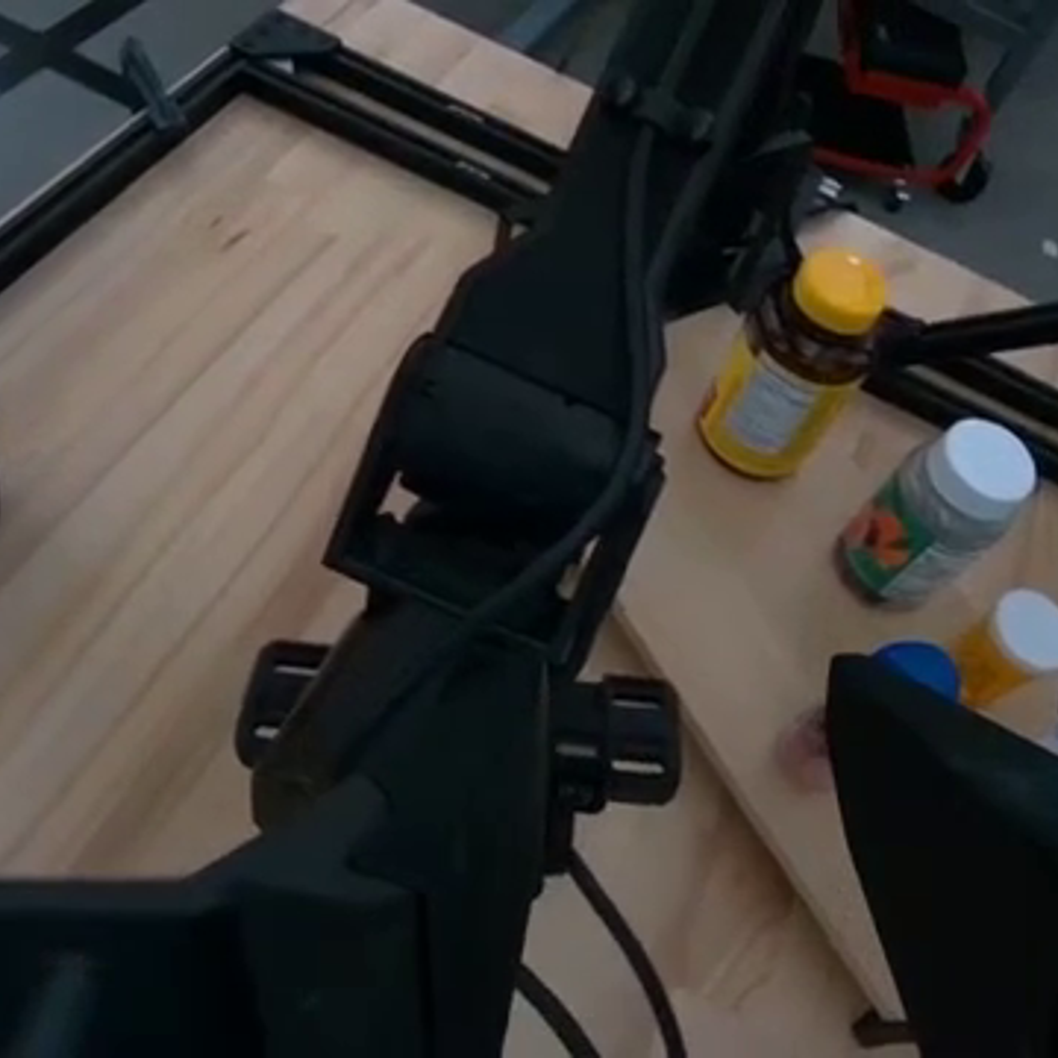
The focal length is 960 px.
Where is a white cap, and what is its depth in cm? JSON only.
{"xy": [977, 459], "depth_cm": 46.6}
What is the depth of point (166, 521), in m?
0.525
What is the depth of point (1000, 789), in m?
0.072
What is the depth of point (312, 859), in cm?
6.1
